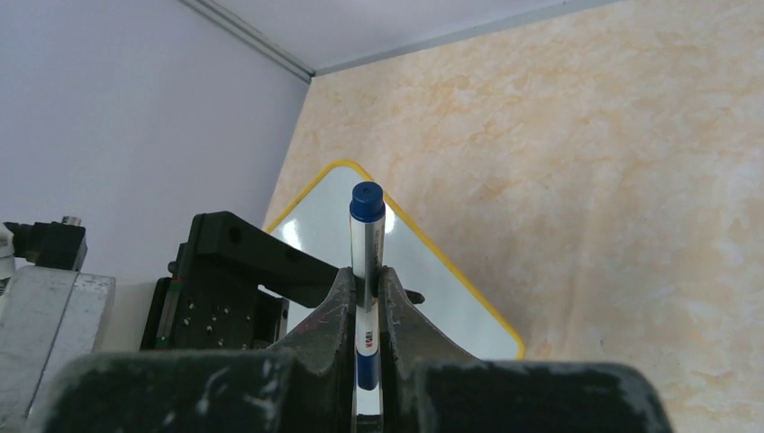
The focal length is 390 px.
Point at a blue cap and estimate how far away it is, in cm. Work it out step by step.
Position in the image: (367, 205)
Endpoints: (367, 181), (367, 222)
Size in the image = 222 - 181 = 41 px
Real size ~ 1.2 cm
Distance from the camera = focal length * real size / size in the image = 390 * 1.2 / 41 = 11.4 cm
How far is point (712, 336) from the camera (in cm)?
32.6
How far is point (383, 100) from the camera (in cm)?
73.0
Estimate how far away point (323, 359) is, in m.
0.07
